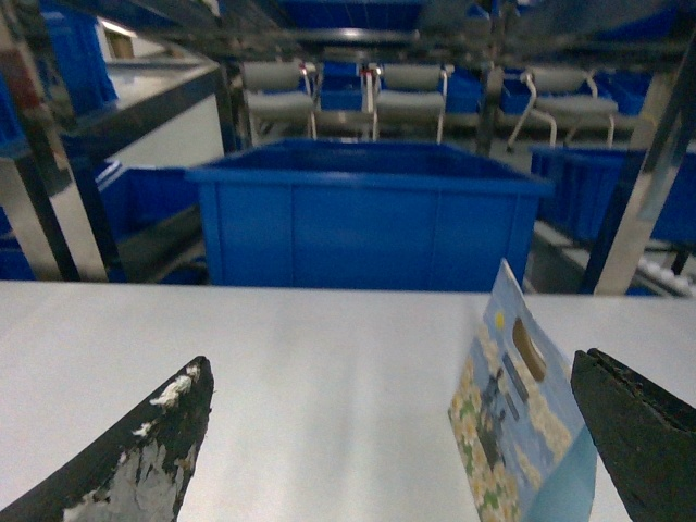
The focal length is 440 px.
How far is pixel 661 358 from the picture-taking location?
0.444 metres

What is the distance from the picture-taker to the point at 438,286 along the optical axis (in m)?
0.607

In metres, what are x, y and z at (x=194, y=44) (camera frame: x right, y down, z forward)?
(-0.303, -0.415, 0.800)

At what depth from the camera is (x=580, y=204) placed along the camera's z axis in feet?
3.024

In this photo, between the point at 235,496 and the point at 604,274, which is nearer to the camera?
the point at 235,496

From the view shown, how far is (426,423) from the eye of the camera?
371mm

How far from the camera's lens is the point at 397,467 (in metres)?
0.335

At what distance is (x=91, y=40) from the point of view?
0.710 meters

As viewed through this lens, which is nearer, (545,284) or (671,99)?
(671,99)

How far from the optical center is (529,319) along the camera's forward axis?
26.3 centimetres

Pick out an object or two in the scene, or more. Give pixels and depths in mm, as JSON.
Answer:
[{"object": "bag", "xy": [520, 434], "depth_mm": 257}]

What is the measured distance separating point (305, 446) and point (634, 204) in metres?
0.423

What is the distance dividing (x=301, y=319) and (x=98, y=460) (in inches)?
16.76

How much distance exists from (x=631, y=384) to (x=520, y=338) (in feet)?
0.636

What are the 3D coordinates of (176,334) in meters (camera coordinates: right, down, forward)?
(-0.195, 0.070, 0.466)

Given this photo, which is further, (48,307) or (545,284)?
(545,284)

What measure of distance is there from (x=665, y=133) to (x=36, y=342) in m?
0.673

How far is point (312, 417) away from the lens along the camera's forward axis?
0.376 metres
